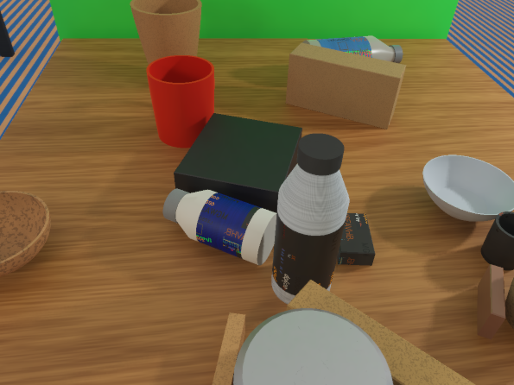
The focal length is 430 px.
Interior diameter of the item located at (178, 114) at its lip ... 6.9cm
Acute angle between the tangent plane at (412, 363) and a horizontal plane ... 0 degrees
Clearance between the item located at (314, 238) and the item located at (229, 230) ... 1.2cm
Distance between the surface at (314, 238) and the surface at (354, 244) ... 9.8cm
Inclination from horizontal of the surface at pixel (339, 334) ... 0 degrees
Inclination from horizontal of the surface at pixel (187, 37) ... 81 degrees
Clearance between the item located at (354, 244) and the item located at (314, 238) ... 1.5cm
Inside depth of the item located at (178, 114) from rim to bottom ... 7.8cm
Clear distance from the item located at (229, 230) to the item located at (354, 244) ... 5.4cm
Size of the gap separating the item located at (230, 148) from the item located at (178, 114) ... 0.7cm
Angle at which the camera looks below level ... 41 degrees
